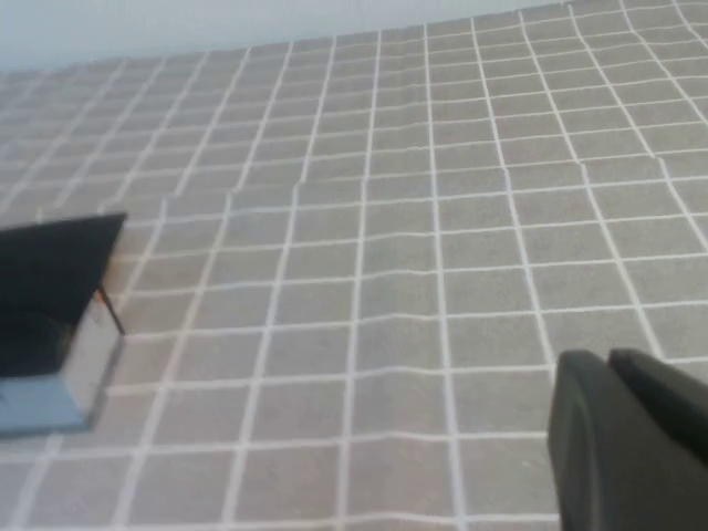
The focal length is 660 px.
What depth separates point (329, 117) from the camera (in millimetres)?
581

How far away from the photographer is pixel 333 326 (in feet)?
1.183

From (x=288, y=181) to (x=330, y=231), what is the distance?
0.267ft

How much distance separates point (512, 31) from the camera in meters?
0.694

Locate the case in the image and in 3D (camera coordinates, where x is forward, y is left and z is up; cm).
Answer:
[50,260], at (37.9, 16.6, 0.7)

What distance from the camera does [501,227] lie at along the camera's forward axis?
416 mm

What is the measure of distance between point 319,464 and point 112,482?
0.093 metres

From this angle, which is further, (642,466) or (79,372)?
(79,372)

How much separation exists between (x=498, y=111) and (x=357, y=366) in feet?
1.001

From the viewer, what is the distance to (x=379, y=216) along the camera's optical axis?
44.4cm

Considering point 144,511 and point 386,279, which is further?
point 386,279

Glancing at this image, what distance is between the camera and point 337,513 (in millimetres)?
270

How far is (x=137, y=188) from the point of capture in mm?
520

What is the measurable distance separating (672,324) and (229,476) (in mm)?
225

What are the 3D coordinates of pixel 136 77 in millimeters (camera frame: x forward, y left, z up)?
(725, 225, 211)

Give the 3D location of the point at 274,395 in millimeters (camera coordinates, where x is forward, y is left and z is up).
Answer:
(326, 34, -60)

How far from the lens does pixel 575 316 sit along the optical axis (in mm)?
344

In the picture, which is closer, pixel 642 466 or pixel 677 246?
pixel 642 466
